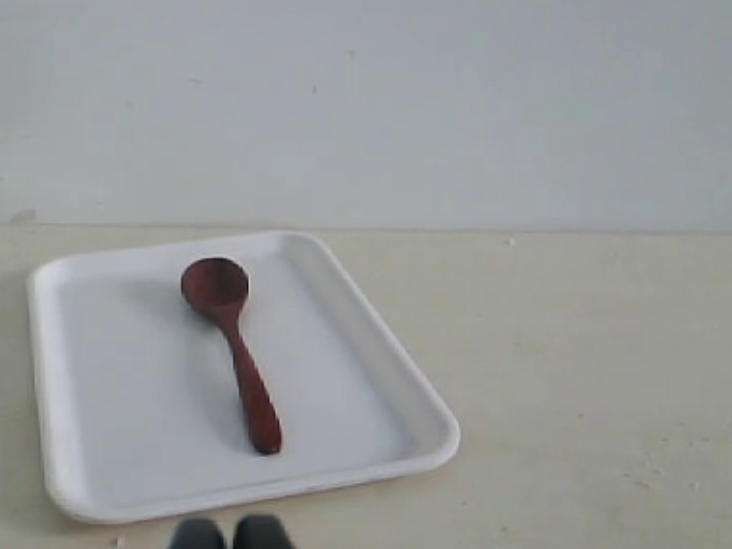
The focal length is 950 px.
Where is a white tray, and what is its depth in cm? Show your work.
Pixel: (137, 399)
Endpoints: (38, 398), (398, 344)
Apparent size = sqrt((398 - 38)^2 + (398 - 344)^2) = 364 px
Actual size: about 19.7 cm
Distance from the camera = focal length * actual size / apparent size = 950 * 19.7 / 364 = 51.4 cm
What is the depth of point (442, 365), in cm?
52.2
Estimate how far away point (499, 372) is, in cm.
51.5
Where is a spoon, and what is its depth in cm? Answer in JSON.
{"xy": [214, 284], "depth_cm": 57.2}
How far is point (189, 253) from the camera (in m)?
0.630
